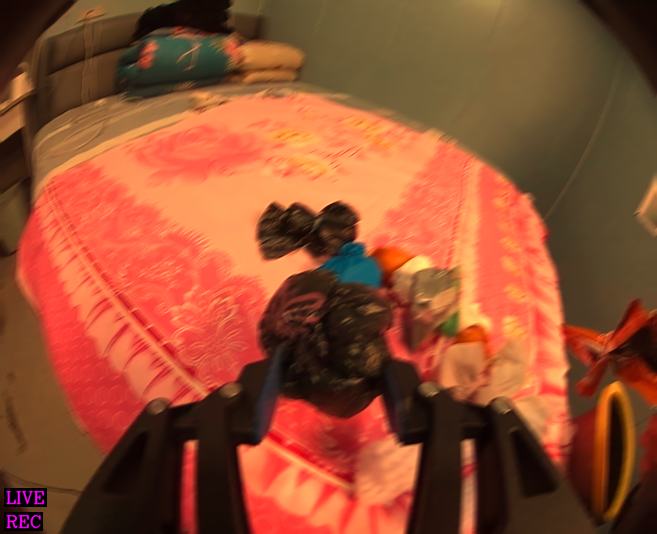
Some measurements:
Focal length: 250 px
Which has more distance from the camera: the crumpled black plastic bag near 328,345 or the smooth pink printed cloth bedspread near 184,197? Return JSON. {"estimate": "smooth pink printed cloth bedspread"}
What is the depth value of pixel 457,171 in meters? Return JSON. {"estimate_m": 0.684}
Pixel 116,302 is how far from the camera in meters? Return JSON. {"estimate_m": 0.180}
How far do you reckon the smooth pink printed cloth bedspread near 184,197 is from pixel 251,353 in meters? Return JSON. {"estimate_m": 0.257}
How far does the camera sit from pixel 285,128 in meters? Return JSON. {"estimate_m": 0.571}
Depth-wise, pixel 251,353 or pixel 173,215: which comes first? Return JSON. {"estimate": "pixel 251,353"}
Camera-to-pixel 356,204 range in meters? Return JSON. {"estimate_m": 0.402}
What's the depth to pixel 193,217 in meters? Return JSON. {"estimate_m": 0.289}
